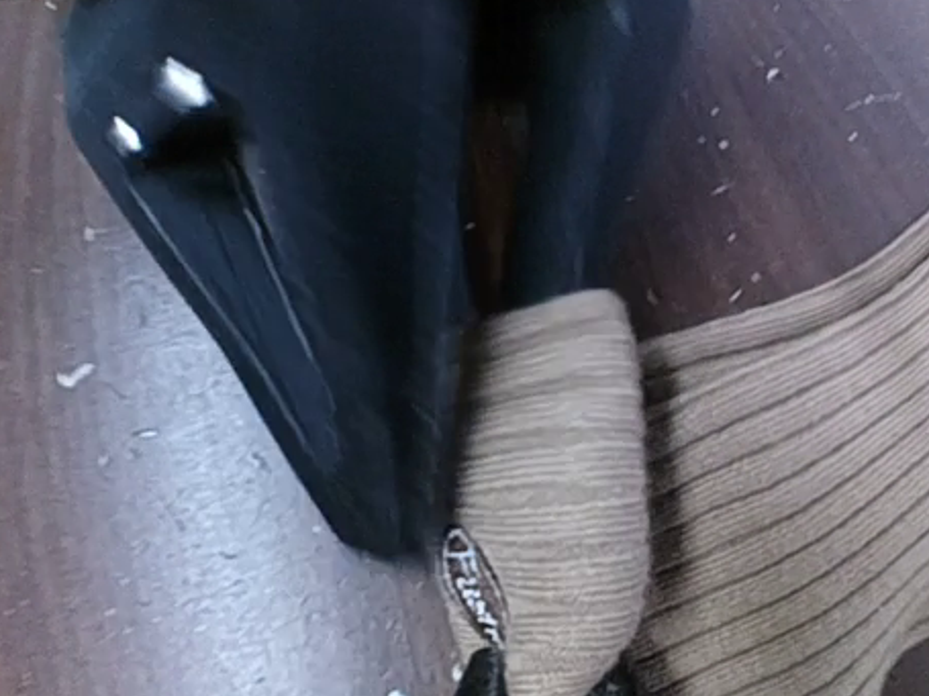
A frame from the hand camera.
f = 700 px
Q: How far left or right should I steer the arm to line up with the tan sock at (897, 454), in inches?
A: right by 2.5 inches
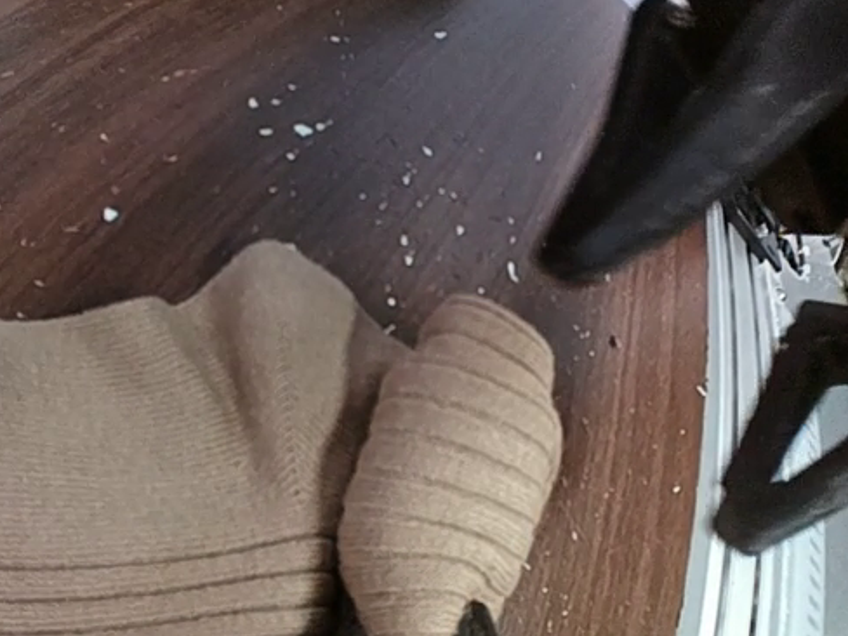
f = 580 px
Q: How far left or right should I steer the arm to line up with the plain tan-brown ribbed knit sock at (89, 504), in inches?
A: left by 1.9 inches
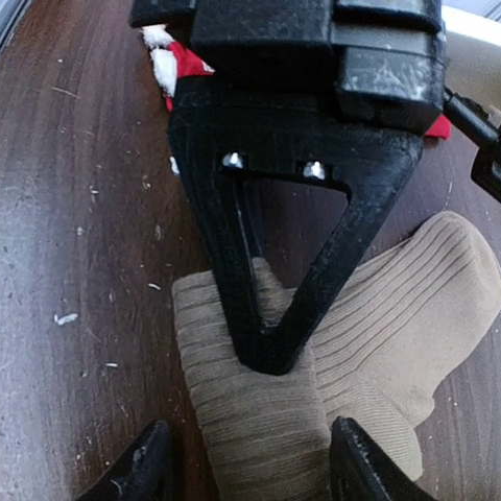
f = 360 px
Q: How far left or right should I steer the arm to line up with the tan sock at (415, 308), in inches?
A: right by 3.3 inches
